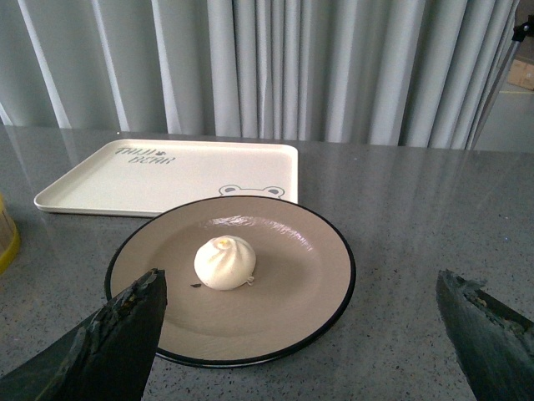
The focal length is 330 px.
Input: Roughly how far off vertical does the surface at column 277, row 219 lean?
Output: 54°
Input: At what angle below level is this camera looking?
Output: 30°
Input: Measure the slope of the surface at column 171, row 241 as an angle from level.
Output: 41°
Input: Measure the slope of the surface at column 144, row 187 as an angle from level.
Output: 0°
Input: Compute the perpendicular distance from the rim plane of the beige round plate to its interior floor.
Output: 3.6 cm
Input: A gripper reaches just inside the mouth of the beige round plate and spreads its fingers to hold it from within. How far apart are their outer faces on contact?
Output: 20.3 cm
